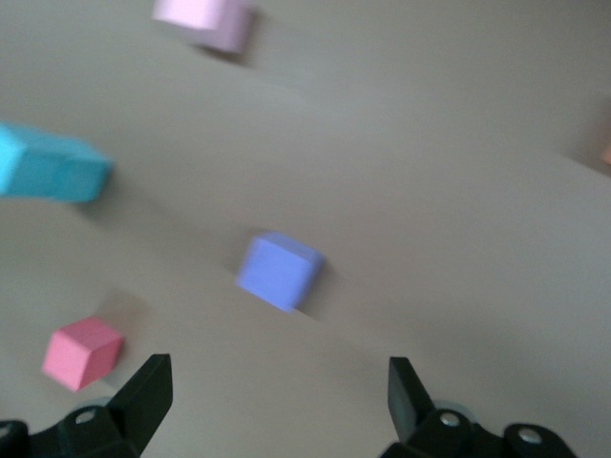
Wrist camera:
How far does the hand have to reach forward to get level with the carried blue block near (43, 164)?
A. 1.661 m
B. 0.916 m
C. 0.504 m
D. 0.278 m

D

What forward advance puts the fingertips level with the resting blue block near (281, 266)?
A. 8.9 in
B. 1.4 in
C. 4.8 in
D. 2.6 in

A

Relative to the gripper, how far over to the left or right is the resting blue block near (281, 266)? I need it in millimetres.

Left by 15 mm

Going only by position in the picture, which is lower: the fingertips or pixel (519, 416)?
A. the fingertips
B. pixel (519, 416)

B

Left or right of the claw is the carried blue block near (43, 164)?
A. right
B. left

B

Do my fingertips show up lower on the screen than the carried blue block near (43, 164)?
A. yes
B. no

A

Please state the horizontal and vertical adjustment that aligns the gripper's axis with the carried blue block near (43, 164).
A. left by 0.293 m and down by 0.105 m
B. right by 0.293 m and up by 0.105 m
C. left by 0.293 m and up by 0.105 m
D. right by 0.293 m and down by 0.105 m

C

